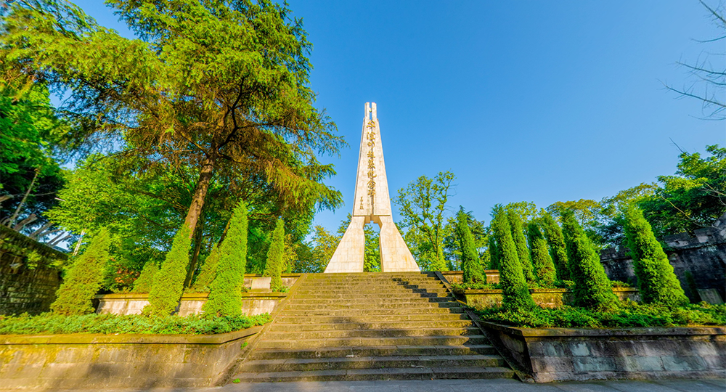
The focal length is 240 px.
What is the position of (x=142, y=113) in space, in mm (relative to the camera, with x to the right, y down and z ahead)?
(-7062, -2641, 7660)

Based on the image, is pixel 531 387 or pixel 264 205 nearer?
pixel 531 387

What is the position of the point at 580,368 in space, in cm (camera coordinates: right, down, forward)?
(388, 308, 427)

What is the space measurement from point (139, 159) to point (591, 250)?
49.0 ft

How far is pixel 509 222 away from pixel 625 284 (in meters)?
4.56

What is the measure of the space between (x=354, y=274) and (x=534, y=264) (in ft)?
23.1

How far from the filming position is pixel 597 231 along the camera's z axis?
20359 mm

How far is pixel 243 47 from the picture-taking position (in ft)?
26.1

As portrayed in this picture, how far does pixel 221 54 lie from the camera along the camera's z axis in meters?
7.11

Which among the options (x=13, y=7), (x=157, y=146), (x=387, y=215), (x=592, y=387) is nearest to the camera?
(x=592, y=387)

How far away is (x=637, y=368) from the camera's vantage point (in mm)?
4293

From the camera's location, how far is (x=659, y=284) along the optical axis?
5676 mm

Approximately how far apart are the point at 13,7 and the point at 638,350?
14095 mm

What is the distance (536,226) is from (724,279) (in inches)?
250

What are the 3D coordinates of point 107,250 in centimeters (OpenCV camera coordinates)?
(-747, 158, 698)

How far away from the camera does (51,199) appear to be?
21.3 m

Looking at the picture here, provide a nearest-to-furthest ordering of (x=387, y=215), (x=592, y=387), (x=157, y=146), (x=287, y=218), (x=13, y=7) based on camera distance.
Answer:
(x=592, y=387)
(x=13, y=7)
(x=157, y=146)
(x=287, y=218)
(x=387, y=215)

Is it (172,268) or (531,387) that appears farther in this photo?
(172,268)

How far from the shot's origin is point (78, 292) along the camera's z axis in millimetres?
6230

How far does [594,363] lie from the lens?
4297 mm

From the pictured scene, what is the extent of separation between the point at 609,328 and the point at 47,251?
1699 centimetres

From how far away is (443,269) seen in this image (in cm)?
1590

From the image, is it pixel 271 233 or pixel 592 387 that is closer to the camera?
pixel 592 387
